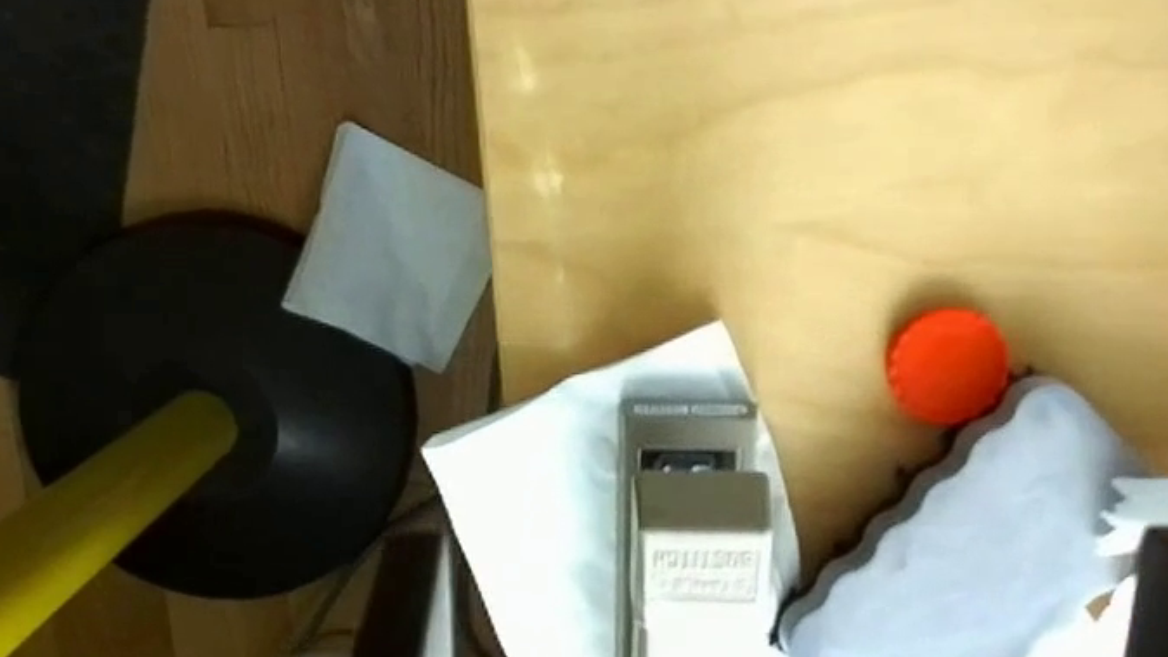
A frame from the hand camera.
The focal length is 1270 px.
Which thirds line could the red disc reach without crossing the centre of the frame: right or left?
right
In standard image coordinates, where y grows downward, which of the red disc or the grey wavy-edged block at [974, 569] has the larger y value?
the grey wavy-edged block
